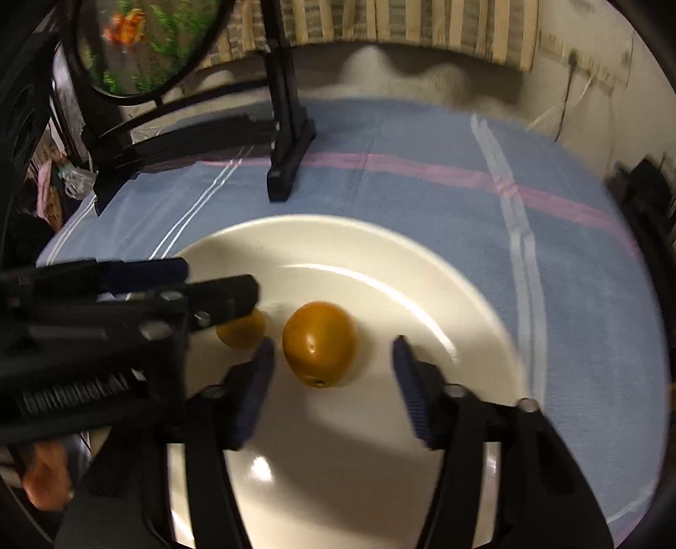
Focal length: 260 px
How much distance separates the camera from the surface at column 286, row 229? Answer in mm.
roughly 164 millimeters
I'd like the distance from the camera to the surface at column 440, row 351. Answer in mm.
roughly 128 millimeters
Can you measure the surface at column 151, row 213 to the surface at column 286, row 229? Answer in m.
roughly 0.204 meters
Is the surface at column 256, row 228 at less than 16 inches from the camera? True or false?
true
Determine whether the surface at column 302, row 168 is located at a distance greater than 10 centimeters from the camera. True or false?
true
